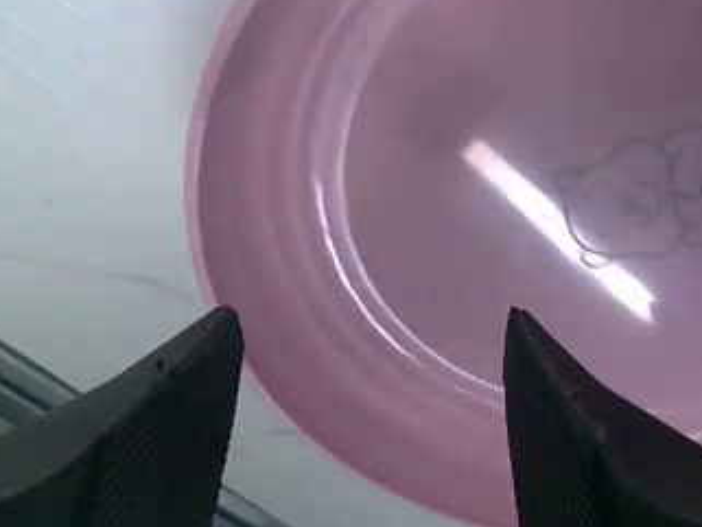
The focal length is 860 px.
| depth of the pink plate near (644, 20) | 6.6 inches |
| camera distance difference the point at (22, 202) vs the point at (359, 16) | 1.7 inches |
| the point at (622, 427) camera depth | 3.6 inches |
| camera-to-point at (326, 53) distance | 7.2 inches |
